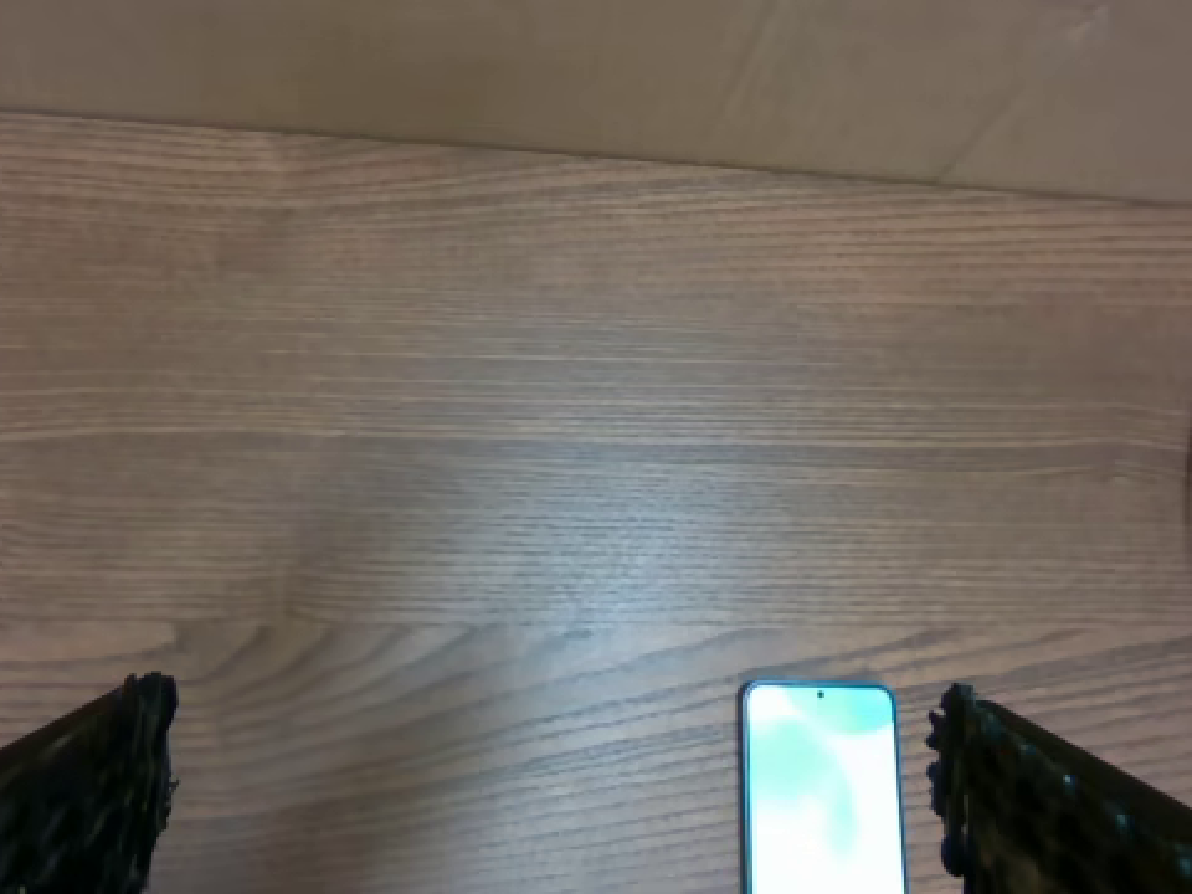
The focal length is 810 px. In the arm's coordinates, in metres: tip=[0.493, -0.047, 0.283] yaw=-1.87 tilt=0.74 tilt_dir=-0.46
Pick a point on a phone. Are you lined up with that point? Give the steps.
Phone: pixel (820, 746)
Where the gripper would land if it went straight down: (462, 688)
Gap right in the image ≈ 0.168 m
Gap up in the image ≈ -0.025 m
Image right, in the arm's axes = (cos(yaw), sin(yaw)) = (cos(-1.87), sin(-1.87)) = (-0.295, -0.956)
Image up, in the arm's axes = (-sin(yaw), cos(yaw)) = (0.956, -0.295)
Move = gap right · image right + gap up · image up = 0.168 · (-0.295, -0.956) + (-0.025) · (0.956, -0.295) = (-0.073, -0.153) m
New position = tip + move = (0.493, -0.047) + (-0.073, -0.153) = (0.420, -0.200) m
Length of the move = √((-0.073)² + (-0.153)²) = 0.170 m
Lined up (within 0.02 m)? 0.170 ≥ 0.02, so no
